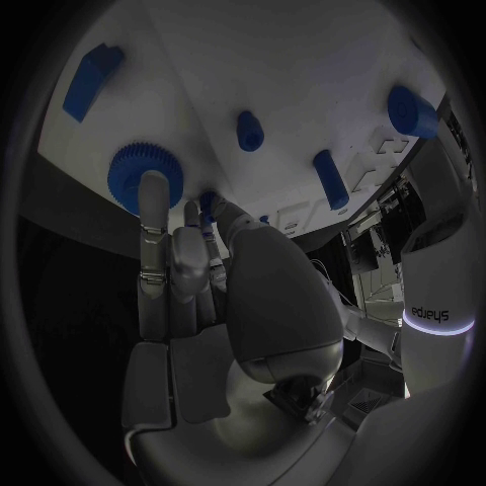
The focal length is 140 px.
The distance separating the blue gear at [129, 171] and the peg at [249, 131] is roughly 0.080 m.
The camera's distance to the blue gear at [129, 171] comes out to 0.069 m.
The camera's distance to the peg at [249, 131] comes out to 0.056 m.
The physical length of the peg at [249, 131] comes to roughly 0.019 m.
